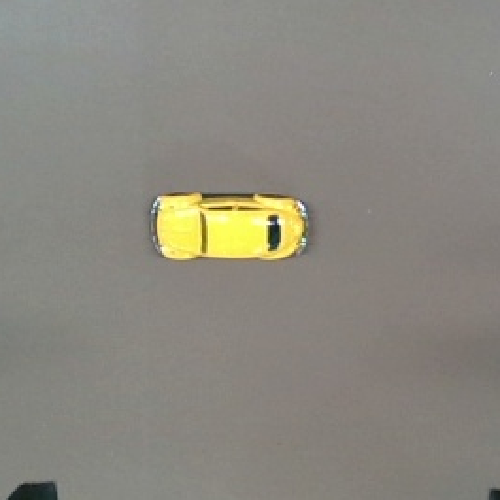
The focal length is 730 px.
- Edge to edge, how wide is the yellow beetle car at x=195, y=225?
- I'd say 0.044 m.
